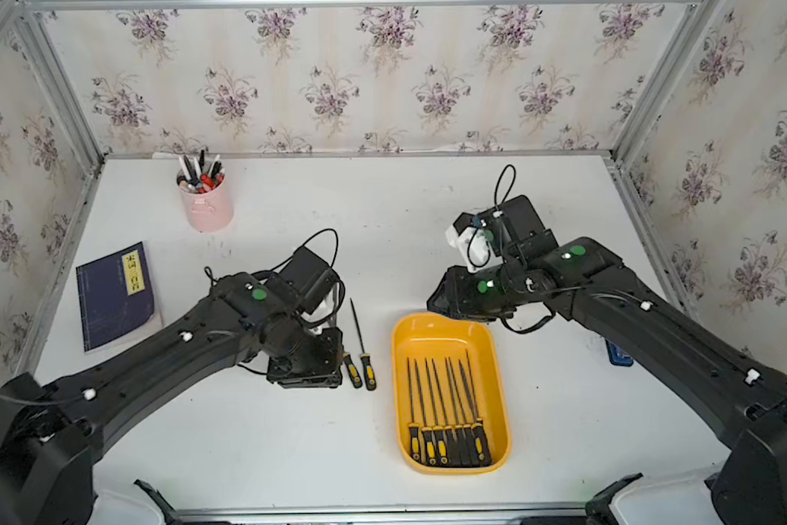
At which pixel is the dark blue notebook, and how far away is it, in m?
(115, 288), 1.002 m
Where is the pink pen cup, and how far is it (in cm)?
(211, 210), 103.8 cm
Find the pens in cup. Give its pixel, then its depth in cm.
(197, 176), 106.3 cm
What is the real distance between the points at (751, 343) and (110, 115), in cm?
127.2
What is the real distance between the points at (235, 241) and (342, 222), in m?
0.22
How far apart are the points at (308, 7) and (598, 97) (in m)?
0.63
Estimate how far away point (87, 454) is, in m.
0.41
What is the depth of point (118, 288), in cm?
100.0
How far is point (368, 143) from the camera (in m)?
1.25
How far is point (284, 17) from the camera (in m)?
1.03
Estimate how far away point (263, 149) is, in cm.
125.3
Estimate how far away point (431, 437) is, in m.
0.84
